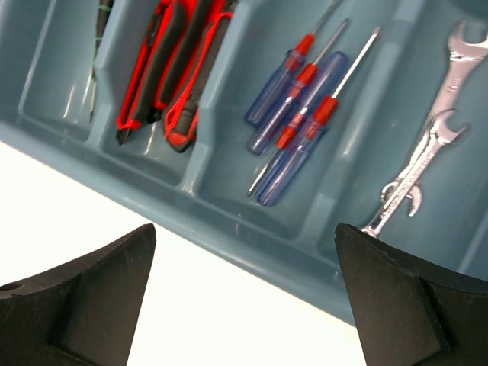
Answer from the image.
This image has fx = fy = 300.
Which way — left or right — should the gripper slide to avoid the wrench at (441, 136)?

left

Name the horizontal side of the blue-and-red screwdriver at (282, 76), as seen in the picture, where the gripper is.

left

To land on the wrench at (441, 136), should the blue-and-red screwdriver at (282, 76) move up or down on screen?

down

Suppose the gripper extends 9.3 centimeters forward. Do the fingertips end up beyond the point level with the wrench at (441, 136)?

no

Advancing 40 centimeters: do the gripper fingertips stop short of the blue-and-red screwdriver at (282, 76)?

no

